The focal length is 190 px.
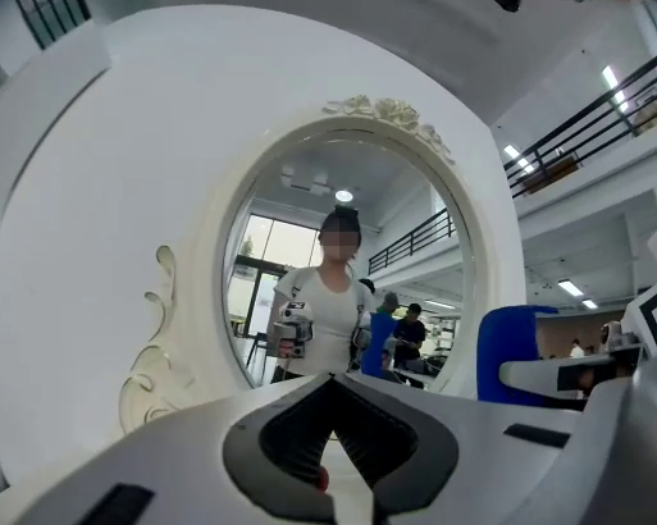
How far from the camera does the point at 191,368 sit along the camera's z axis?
182 millimetres

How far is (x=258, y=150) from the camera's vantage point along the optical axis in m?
0.27

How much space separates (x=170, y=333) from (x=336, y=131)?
1.441 ft

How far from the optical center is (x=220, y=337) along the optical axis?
205mm

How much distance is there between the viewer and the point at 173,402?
16.5 cm

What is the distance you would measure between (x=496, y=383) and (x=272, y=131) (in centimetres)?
43.4

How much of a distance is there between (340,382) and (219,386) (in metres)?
0.18

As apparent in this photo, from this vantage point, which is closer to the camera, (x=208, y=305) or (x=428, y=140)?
(x=208, y=305)

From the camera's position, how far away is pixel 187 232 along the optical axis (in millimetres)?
218

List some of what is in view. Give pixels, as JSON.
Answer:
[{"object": "mirror", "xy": [328, 274]}]

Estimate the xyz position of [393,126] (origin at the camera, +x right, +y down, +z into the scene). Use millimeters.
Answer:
(135, -289, 355)

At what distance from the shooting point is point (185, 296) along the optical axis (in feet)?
0.66

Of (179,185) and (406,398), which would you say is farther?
(179,185)

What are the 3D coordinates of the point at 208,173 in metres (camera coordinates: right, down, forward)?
(-0.176, -0.134, 0.249)

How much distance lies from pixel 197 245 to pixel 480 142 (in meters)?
0.89

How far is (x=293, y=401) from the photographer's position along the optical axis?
7.0 centimetres

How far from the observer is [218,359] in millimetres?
192

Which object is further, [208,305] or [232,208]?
[232,208]
